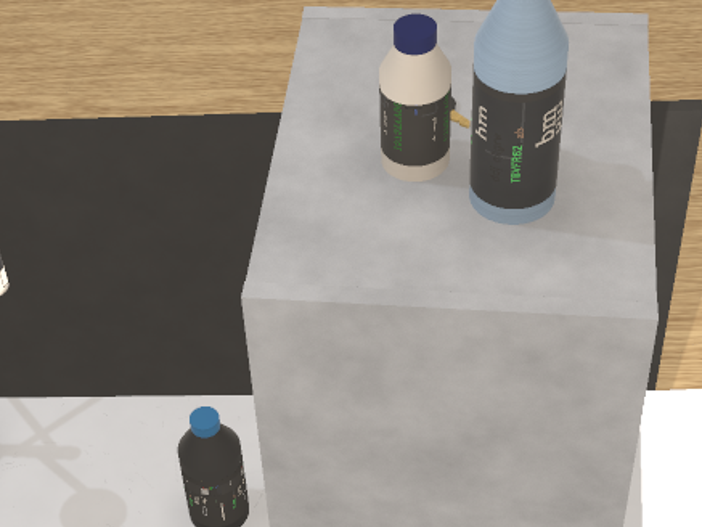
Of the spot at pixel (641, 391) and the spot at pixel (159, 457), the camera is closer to the spot at pixel (641, 391).
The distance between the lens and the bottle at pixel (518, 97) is 1.01 metres.
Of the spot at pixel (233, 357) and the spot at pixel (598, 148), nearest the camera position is the spot at pixel (598, 148).
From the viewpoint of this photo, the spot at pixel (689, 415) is 1.68 metres away.
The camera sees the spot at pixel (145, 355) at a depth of 2.13 metres.
